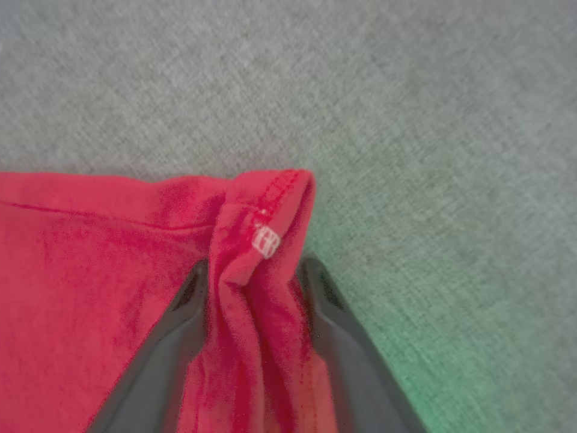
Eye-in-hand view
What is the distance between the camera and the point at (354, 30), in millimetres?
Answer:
96 millimetres or so.
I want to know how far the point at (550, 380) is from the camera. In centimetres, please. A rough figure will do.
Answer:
The camera is 10 centimetres from the point at (550, 380).
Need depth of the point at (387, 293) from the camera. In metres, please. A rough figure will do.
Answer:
Close to 0.10 metres.
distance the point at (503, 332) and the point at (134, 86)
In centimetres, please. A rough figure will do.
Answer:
Looks like 15 centimetres.
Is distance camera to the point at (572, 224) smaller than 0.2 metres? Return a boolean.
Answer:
True
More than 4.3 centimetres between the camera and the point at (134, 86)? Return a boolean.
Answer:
True
